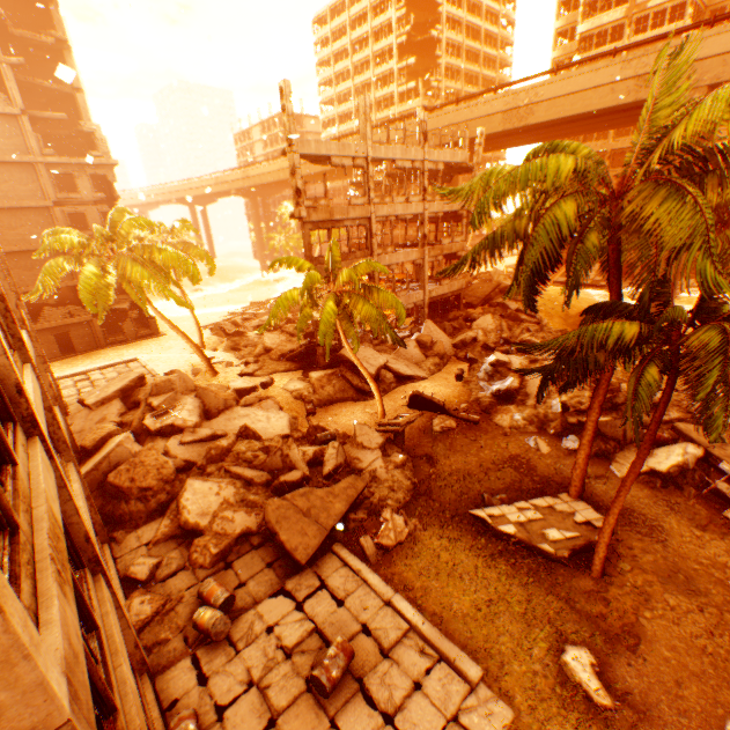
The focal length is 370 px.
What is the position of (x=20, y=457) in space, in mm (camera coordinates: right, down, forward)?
(-4378, 1174, 4707)

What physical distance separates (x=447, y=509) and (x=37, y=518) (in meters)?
12.4

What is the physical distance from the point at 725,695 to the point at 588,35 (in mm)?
56415

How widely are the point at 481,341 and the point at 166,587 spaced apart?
22.1 m

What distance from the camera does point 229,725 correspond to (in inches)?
295

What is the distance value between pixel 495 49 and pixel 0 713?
8563cm

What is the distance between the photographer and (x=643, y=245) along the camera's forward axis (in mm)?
7473

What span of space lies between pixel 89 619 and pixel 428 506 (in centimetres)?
1085

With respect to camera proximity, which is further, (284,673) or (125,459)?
(125,459)

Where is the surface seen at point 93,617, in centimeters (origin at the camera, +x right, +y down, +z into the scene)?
(-404, 375, 552)

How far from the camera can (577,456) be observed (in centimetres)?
1229

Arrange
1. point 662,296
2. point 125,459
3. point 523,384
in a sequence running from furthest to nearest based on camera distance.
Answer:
1. point 523,384
2. point 125,459
3. point 662,296

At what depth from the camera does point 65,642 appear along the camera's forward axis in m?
2.94

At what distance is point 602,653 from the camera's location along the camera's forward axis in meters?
8.97

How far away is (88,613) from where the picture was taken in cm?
546

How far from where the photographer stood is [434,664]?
27.0 feet

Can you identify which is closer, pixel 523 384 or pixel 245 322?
pixel 523 384

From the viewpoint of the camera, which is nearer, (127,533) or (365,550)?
(365,550)

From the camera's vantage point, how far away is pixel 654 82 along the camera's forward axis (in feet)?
24.1

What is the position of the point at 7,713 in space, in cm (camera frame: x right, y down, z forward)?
(-210, 205, 218)

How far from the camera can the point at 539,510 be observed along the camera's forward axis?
12.7m

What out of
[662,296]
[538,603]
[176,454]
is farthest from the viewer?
[176,454]

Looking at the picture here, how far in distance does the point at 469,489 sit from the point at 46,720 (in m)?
13.8
